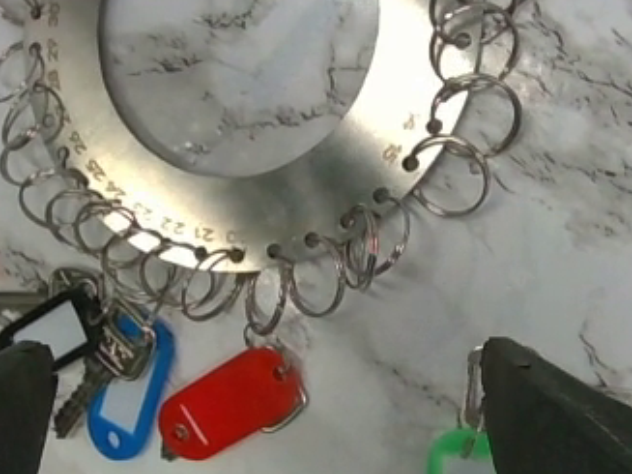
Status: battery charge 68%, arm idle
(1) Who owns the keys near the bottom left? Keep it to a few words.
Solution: I can't tell from the photo.
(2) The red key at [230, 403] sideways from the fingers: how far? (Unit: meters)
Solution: 0.012 to the left
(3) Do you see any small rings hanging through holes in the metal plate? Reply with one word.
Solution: Yes
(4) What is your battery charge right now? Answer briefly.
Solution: 68%
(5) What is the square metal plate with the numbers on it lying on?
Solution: The plate is ring-shaped, on a marbled surface.
